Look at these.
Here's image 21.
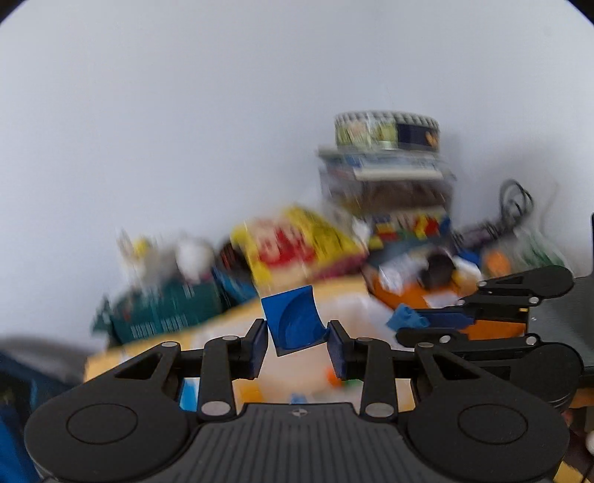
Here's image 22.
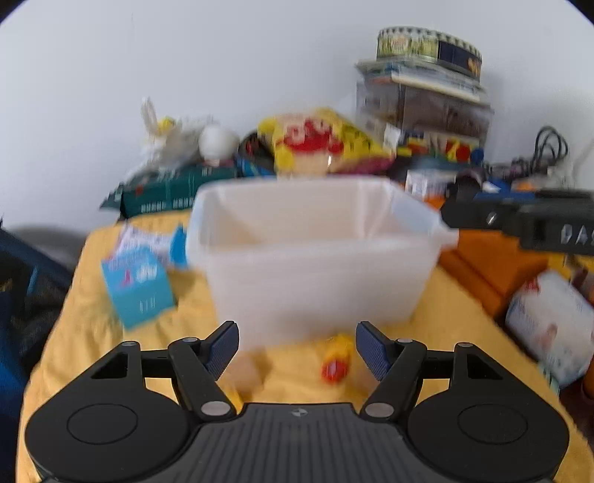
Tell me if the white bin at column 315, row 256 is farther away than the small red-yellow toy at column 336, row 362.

no

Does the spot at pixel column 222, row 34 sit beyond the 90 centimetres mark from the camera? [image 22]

no

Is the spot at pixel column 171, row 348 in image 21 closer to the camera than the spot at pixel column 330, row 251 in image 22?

yes

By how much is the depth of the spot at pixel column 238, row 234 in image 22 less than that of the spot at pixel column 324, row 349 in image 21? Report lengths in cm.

5.9 centimetres

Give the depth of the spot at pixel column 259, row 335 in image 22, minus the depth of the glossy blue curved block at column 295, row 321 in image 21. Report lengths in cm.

13.8 centimetres

